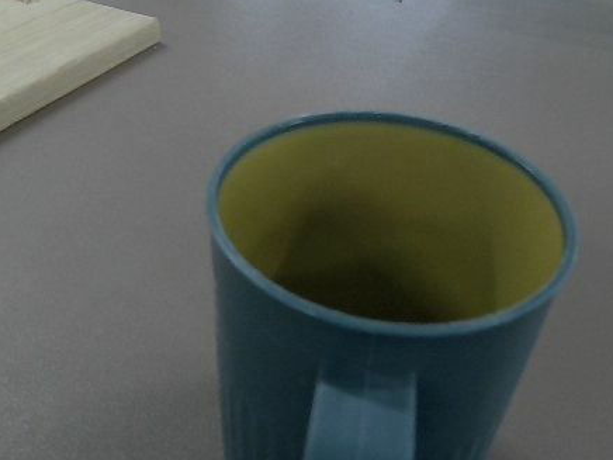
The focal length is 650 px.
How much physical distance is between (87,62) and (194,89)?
0.210 feet

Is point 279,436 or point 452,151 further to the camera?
point 452,151

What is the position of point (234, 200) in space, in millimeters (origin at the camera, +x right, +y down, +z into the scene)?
(-18, -7, 159)

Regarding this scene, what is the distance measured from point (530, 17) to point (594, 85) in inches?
5.15

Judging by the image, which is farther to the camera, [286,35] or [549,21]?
[549,21]

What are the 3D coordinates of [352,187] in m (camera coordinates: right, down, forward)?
(0.013, -0.012, 0.188)

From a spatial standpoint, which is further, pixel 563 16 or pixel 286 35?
pixel 563 16

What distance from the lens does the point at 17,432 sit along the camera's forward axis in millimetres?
202

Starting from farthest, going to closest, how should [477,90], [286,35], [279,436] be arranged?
1. [286,35]
2. [477,90]
3. [279,436]

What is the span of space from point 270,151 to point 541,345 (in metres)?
0.139

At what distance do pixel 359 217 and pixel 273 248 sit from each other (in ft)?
0.089

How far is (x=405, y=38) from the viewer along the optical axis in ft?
1.595

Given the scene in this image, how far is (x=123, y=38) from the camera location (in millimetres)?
413

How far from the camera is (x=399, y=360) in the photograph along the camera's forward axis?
116 millimetres

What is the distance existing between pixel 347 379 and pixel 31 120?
11.60 inches

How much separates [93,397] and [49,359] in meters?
0.024

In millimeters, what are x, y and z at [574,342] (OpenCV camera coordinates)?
(101, 43, 247)

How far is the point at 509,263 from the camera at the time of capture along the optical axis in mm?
168

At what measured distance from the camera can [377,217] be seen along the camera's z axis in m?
0.192

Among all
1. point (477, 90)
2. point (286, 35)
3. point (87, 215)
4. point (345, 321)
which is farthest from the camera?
point (286, 35)

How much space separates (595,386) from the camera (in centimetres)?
23.1

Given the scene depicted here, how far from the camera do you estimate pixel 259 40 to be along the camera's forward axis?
464 mm

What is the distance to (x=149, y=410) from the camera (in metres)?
0.211
